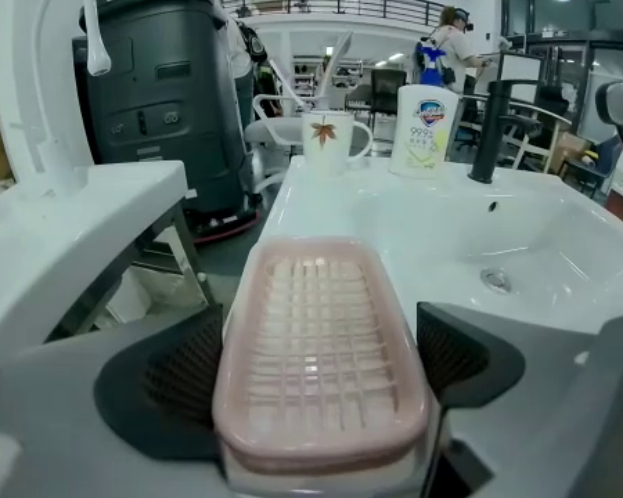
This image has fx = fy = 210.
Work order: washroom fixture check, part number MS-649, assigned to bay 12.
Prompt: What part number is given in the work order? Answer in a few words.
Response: Part number MS-649

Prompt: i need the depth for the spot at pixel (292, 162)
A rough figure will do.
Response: Around 33 cm

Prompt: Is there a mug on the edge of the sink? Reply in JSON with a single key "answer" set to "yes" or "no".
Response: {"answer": "yes"}

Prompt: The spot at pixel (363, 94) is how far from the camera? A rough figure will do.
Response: Around 247 cm

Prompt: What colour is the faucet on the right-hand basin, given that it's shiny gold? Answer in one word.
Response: Black

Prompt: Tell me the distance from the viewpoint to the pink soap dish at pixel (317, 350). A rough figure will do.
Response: Around 10 cm

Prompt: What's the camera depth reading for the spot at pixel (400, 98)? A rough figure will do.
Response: Around 24 cm

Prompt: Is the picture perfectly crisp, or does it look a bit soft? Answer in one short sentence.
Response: The picture looks a bit soft, with fine details slightly blurred.

